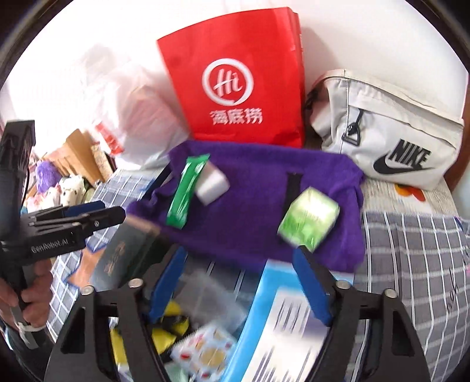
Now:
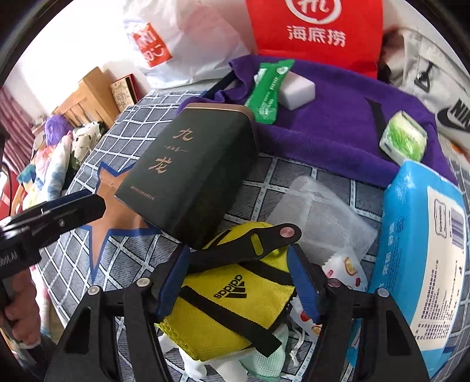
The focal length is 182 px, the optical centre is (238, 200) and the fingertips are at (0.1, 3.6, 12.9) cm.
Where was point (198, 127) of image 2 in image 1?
[128, 242]
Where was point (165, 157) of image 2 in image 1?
[111, 264]
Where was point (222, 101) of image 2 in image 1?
[154, 203]
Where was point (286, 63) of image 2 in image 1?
[203, 159]
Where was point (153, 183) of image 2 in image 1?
[106, 280]
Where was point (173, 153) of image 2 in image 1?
[114, 262]
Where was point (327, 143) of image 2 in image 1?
[211, 250]
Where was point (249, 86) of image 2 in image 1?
[178, 182]
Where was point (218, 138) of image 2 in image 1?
[135, 254]
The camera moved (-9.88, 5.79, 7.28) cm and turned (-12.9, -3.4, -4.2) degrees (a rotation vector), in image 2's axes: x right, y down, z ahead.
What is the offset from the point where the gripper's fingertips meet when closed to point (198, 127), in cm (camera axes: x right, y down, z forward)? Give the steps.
Match in image 1: (128, 242)
Lens distortion: too large to triangulate
Depth by eye ≈ 13.6 cm
Right of the camera ≈ -3.3 cm
Down from the camera ≈ -5.9 cm
From the fingertips = (right, down, depth) - fingertips = (-3.3, -5.9, 13.6) - (0.1, 3.6, 12.9) = (-3.4, -9.5, 0.7) cm
Is that point where the fingertips would close? no
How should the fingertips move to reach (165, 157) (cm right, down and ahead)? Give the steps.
Match in image 1: (111, 264)
Lens distortion: too large to triangulate
Depth by eye ≈ 12.7 cm
Right of the camera ≈ -5.5 cm
Down from the camera ≈ -3.3 cm
From the fingertips = (right, down, depth) - fingertips = (-5.5, -3.3, 12.7) - (0.1, 3.6, 12.9) = (-5.6, -6.9, -0.2) cm
Is that point where the fingertips would close? no
